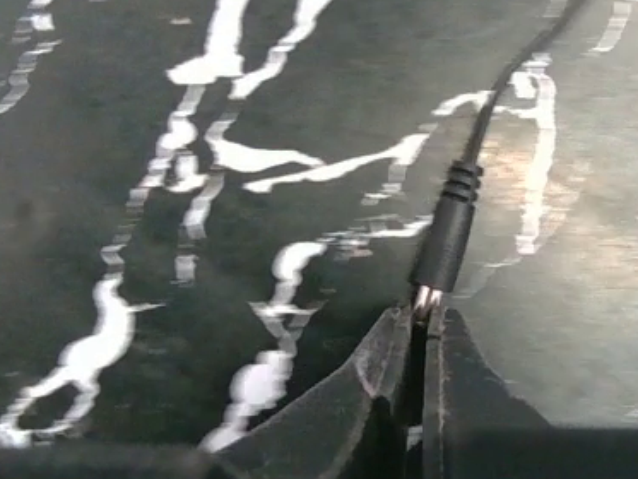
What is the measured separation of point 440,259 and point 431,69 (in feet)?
0.131

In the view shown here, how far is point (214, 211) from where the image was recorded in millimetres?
160

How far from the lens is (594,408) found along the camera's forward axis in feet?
0.481

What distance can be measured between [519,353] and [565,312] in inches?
0.51

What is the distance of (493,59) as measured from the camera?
0.152 m

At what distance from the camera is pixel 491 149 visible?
5.96 inches

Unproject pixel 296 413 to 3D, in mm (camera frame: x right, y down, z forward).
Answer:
(-2, 21, 93)

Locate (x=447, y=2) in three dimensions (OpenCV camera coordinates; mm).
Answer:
(27, -50, 154)

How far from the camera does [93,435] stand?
0.162 meters

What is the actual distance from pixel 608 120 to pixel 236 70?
7.8 cm

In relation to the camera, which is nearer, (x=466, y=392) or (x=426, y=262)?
(x=466, y=392)

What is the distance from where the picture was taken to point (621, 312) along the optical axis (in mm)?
146

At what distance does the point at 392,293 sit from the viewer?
0.154 m

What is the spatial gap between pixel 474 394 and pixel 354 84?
0.268 feet

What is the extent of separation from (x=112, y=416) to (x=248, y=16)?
87 mm

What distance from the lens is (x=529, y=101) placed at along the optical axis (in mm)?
150

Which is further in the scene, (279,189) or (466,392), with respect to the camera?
(279,189)

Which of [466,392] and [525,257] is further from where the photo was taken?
[525,257]

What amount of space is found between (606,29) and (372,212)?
63 mm

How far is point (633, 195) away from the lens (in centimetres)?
14.7

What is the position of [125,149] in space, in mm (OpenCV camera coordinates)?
(-39, -19, 163)
